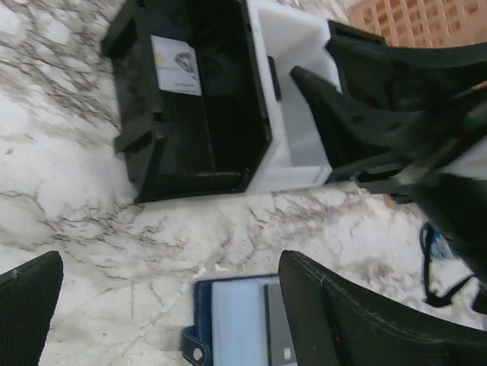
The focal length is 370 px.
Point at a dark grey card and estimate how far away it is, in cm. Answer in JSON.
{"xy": [280, 347], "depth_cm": 39.5}
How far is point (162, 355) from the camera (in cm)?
33.4
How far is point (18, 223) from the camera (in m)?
0.28
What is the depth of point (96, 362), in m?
0.30
